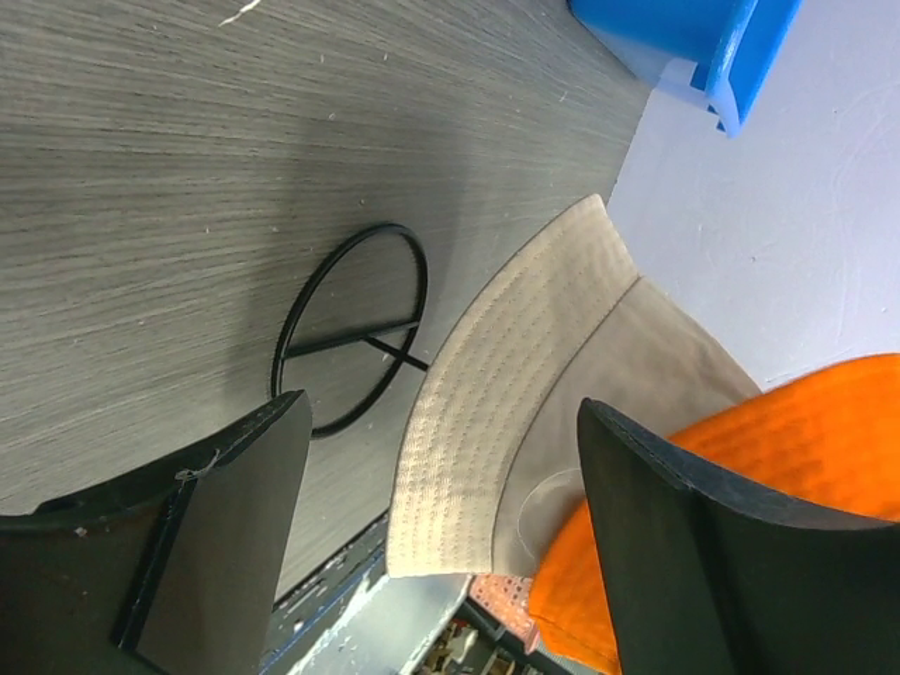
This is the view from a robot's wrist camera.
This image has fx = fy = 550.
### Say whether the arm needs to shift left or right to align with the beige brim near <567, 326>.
Right.

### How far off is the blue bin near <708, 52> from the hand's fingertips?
Approximately 31.7 centimetres.

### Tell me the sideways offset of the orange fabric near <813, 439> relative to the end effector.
Right by 13.2 centimetres.

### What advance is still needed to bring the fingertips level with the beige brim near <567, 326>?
Approximately 7.4 centimetres.

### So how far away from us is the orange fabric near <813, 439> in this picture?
Approximately 19.5 centimetres.

